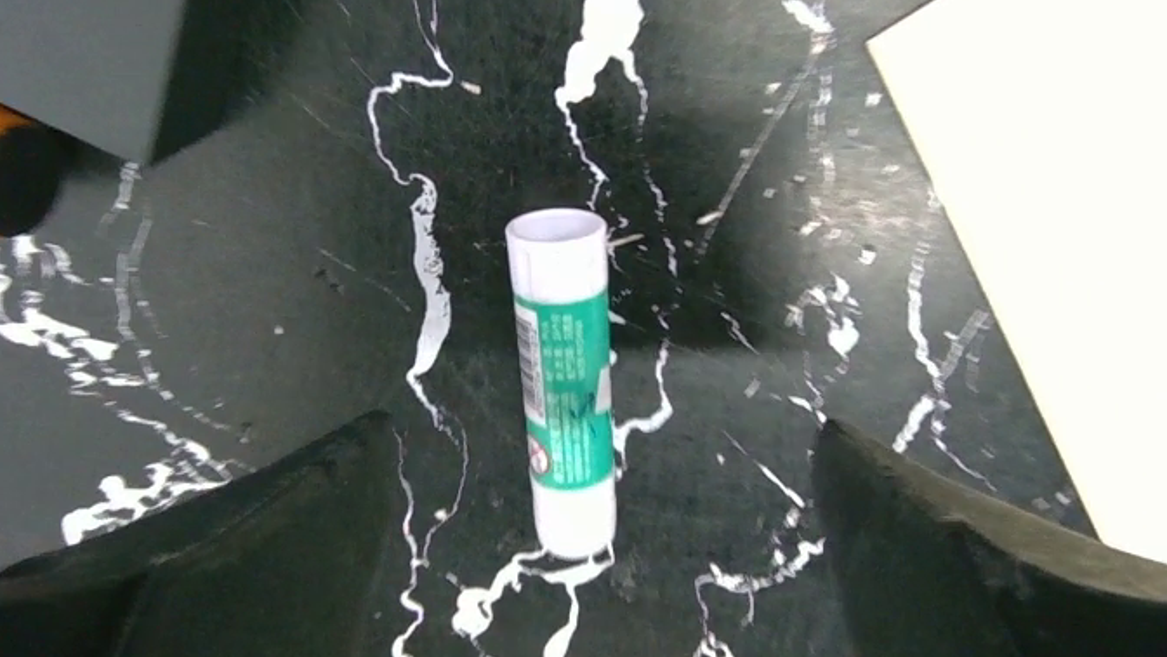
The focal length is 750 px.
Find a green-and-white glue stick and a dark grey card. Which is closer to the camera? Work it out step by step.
Green-and-white glue stick: at (567, 378), depth ≈ 15.7 cm
Dark grey card: at (32, 19), depth ≈ 11.4 cm
Comparison: 11.4 < 15.7
Closer to the camera: dark grey card
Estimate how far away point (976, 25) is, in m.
0.135
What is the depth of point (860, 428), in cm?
18.2
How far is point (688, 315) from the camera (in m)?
0.168
